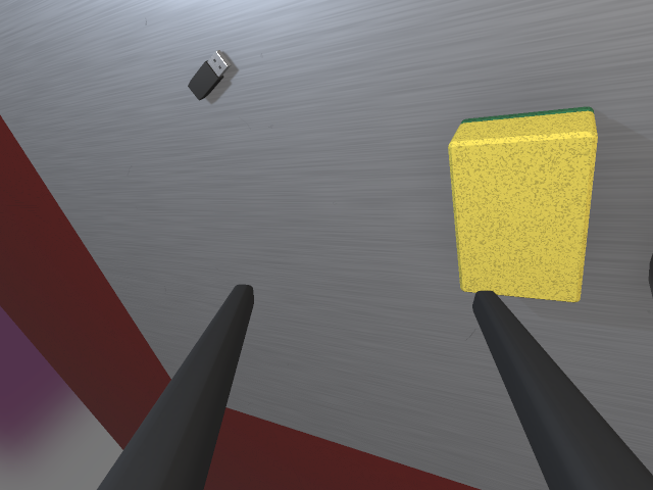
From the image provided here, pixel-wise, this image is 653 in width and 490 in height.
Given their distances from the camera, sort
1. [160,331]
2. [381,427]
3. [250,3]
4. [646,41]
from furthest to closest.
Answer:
[160,331], [381,427], [250,3], [646,41]

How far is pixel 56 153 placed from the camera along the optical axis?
429 millimetres

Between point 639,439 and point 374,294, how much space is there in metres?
0.226

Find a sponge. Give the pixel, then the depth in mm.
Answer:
[523,201], 203 mm

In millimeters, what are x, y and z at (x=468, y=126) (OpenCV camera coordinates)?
(77, -64, 217)

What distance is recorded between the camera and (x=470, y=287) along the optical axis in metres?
0.247

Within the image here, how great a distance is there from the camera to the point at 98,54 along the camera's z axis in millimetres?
323

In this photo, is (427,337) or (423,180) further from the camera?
(427,337)

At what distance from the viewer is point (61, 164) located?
1.432 feet

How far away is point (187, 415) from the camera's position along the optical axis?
7.7 cm

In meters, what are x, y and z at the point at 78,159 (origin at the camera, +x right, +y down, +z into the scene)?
(-0.259, -0.089, 0.418)

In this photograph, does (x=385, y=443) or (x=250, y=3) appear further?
(x=385, y=443)

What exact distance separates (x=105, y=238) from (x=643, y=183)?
514mm

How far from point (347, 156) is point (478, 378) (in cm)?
21.9

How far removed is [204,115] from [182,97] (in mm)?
22

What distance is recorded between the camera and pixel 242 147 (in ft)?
1.025

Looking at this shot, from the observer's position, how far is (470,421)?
37.9 centimetres

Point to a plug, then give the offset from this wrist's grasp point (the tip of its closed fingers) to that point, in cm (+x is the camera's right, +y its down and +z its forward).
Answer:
(209, 76), offset (-9.3, -13.4, 15.8)

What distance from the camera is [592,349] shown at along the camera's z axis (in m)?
0.278
